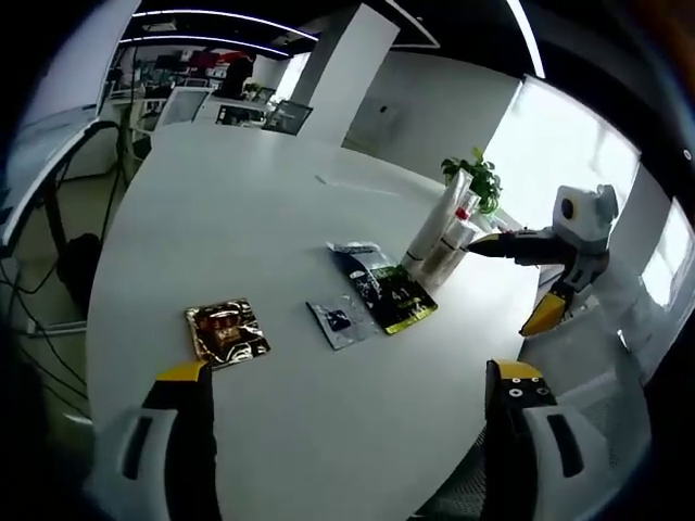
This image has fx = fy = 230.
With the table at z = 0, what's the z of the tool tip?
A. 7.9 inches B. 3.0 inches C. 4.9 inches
B. 3.0 inches

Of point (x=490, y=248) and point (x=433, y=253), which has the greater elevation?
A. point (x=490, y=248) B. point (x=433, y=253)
A. point (x=490, y=248)

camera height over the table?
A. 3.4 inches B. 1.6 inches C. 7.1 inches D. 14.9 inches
C. 7.1 inches

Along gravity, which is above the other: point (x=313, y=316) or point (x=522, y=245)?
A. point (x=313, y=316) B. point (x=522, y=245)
B. point (x=522, y=245)

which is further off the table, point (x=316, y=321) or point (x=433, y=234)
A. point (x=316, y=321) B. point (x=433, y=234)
B. point (x=433, y=234)

